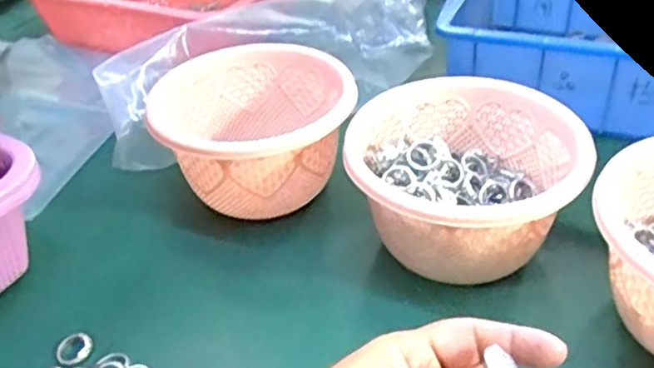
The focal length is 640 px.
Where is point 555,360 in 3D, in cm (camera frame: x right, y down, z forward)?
(9.7, 7.5, 27.0)

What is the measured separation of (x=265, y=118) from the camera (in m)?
0.55

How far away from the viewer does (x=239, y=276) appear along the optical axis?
1.443 ft

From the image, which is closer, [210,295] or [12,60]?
[210,295]

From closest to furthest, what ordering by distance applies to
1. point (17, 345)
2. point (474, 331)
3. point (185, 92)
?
point (474, 331), point (17, 345), point (185, 92)

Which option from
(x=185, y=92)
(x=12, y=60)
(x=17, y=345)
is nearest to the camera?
(x=17, y=345)

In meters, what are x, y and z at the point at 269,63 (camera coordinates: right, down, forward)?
(-0.048, -0.100, 0.529)

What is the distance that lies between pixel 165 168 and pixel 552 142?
31.0cm

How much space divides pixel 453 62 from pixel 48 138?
38.0 centimetres

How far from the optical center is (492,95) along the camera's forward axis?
0.45 meters

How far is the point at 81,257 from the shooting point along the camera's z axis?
467 mm

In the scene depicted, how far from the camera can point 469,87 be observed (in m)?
0.46

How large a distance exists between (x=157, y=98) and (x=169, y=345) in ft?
0.64

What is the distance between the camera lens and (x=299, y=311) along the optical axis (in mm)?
409

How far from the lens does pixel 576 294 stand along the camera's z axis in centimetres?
40.6

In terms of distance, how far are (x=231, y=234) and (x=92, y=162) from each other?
0.549 feet

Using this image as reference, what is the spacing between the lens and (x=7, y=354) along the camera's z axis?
396mm

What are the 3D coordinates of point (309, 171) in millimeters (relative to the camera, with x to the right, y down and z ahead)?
(-13, -9, 456)

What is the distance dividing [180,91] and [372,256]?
0.20 meters

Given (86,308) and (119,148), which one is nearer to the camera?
(86,308)

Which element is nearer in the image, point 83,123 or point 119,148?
point 119,148

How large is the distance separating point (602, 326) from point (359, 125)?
0.648 ft

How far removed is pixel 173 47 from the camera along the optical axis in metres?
0.54
